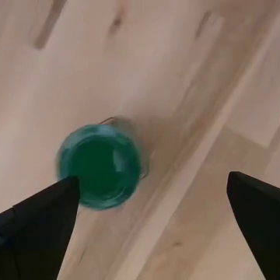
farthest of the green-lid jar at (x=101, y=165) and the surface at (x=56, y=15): The surface at (x=56, y=15)
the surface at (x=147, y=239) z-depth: 0.241 m
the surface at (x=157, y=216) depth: 0.239 m
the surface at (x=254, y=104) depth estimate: 0.229 m
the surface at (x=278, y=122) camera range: 0.230 m
